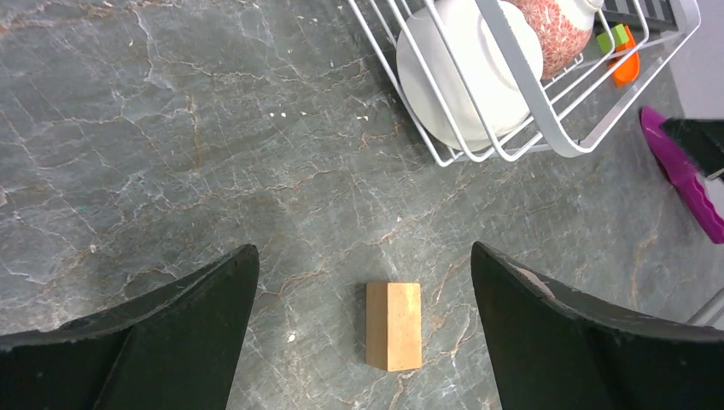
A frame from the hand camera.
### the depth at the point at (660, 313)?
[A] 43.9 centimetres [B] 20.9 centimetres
A

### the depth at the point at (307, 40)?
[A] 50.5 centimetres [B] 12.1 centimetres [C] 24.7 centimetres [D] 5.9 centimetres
C

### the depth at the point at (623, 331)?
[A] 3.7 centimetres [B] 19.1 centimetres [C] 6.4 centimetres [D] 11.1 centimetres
C

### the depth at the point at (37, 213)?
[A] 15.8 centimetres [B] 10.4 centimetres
A

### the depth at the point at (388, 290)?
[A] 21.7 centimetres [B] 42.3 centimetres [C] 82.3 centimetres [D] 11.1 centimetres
A

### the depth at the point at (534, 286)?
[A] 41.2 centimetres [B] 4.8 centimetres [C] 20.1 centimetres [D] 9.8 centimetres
D

